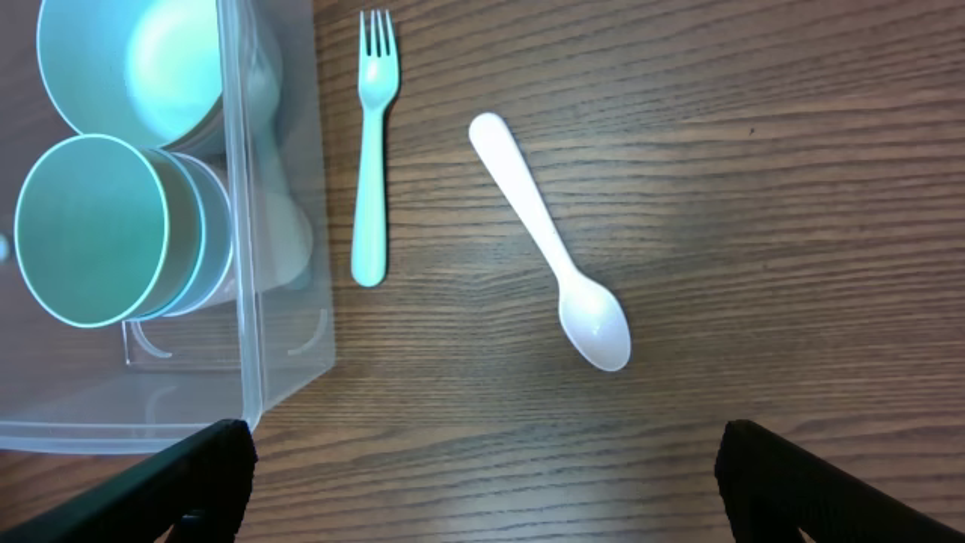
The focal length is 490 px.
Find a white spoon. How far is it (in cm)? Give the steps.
Location: (591, 314)
Endpoints: (490, 113), (617, 368)
Apparent size = sqrt((617 - 490)^2 + (368 - 113)^2) = 285 px
Real size ≈ 15.8 cm
Depth = focal length * real size / apparent size = 490 * 15.8 / 285 = 27.2 cm
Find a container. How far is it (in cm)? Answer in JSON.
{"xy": [95, 408], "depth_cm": 26.8}
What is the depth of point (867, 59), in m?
0.245
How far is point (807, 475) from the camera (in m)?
0.070
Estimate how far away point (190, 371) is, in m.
0.330
